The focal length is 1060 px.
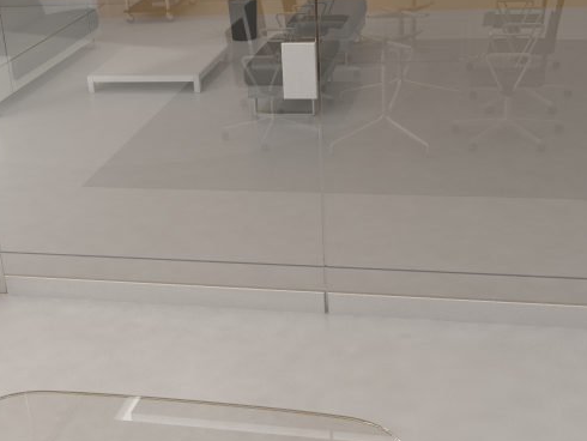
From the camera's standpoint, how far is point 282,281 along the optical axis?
5155mm

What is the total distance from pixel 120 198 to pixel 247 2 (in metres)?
1.16

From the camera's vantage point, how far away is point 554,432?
4.19 metres

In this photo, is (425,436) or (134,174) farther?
(134,174)

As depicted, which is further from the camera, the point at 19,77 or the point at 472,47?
the point at 19,77

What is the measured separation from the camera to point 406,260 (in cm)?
498

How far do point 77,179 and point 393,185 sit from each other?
1539 millimetres

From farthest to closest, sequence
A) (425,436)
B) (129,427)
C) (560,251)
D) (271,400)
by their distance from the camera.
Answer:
(560,251)
(271,400)
(425,436)
(129,427)

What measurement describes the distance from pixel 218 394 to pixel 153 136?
4.21ft

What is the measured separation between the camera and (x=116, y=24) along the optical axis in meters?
4.81

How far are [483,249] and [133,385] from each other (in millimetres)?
1685

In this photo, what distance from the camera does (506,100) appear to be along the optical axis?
181 inches

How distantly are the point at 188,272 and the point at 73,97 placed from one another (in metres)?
1.02

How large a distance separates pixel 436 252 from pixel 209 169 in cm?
112

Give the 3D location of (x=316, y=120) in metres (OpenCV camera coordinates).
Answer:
(0.10, -0.45, 4.80)

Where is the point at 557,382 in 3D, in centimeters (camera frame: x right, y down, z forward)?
(110, 68, 451)

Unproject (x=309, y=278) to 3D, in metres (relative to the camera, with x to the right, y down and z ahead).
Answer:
(0.08, 0.28, 5.12)

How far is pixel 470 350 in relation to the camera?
4.79 m

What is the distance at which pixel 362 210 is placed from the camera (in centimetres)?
493

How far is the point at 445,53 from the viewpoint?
4.58 metres

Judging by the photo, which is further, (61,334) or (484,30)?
(61,334)

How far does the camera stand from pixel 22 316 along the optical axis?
5275 millimetres

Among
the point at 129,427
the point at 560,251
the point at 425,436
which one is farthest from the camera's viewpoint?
the point at 560,251
